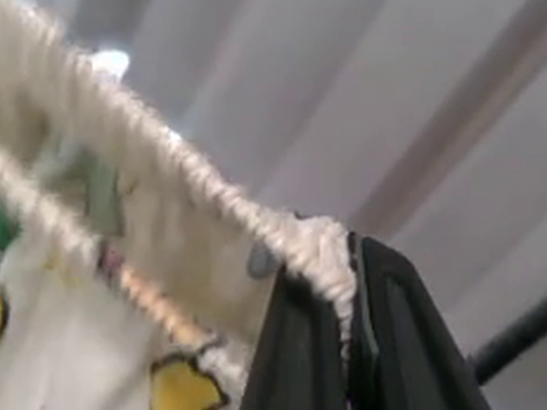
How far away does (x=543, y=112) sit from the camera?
105.2 cm

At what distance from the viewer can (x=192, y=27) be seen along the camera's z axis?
4.495ft

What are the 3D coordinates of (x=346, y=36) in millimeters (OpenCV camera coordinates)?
(111, -253, 1192)

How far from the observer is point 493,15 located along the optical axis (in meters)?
1.045

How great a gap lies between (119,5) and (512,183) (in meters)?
0.786

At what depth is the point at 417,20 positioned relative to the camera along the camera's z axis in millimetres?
1113

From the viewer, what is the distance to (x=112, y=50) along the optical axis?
1467mm

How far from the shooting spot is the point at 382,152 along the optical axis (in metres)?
1.235

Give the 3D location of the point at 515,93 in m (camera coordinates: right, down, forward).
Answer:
(0.332, -0.152, 1.071)

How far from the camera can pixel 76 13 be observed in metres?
1.482

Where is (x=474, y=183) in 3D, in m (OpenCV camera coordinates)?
(0.302, -0.031, 1.158)

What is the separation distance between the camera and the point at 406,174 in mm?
1227

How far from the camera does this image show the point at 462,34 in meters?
1.081
